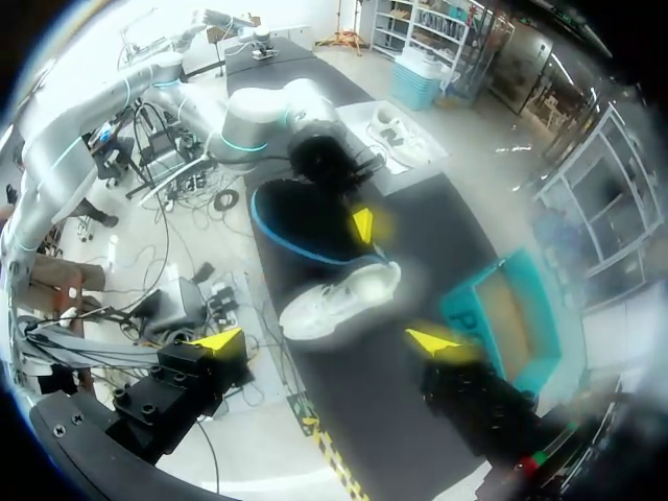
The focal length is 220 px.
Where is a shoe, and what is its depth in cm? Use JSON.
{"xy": [339, 297], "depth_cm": 41.2}
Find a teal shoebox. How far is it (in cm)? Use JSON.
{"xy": [506, 314], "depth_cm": 50.3}
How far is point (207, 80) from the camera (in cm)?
261.2
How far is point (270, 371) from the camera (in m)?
1.044
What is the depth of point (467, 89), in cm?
216.6
